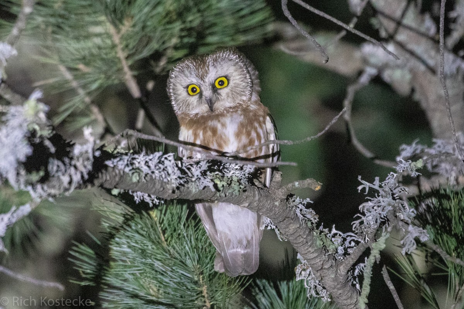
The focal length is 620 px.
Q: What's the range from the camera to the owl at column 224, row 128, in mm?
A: 573 millimeters
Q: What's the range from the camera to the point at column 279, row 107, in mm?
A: 780 millimeters
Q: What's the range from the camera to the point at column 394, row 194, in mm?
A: 446 millimeters
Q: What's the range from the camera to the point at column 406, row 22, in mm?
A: 664 millimeters
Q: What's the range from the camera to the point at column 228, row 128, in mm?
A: 572 millimeters
